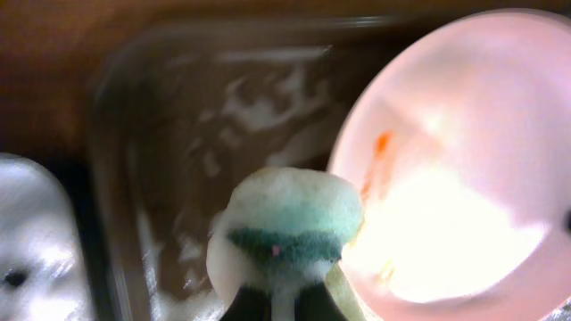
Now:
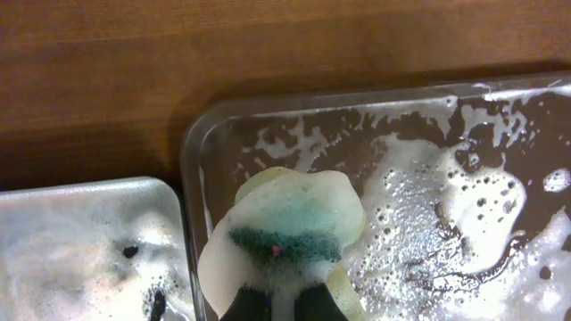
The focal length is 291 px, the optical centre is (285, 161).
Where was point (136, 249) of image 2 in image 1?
[23, 276]
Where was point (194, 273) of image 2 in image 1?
[123, 313]
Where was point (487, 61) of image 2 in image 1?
out of view
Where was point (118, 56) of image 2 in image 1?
out of view
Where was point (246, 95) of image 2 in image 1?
[206, 21]
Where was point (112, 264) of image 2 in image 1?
out of view
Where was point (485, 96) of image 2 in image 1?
out of view
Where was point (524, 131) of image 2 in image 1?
out of view
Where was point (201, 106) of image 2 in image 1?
[127, 37]
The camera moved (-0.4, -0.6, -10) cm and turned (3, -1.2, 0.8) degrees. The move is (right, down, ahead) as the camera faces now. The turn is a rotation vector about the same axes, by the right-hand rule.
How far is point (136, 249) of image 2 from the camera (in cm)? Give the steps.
In image 1: (23, 276)
Lens distortion: small
With the camera's turn undone = (23, 276) rotated by (-3, 1.2, -0.8) degrees = (30, 295)
Parallax in x = 30 − 136 = -106 px
Pixels from centre = 30 − 285 = -255 px
Depth = (focal length × move right − pixels from centre × move ahead) ÷ parallax = (291 × (-0.4) − (-255) × (-10)) ÷ (-106) = (-116.4 − 2550) ÷ (-106) = -2666.4 ÷ (-106) = 25.2 cm
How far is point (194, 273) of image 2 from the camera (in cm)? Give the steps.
In image 1: (123, 313)
Lens distortion: small
With the camera's turn undone = (123, 313) rotated by (-3, 1.2, -0.8) degrees = (129, 333)
Parallax in x = 129 − 194 = -65 px
Pixels from centre = 129 − 285 = -156 px
Depth = (focal length × move right − pixels from centre × move ahead) ÷ parallax = (291 × (-0.4) − (-156) × (-10)) ÷ (-65) = (-116.4 − 1560) ÷ (-65) = -1676.4 ÷ (-65) = 25.8 cm
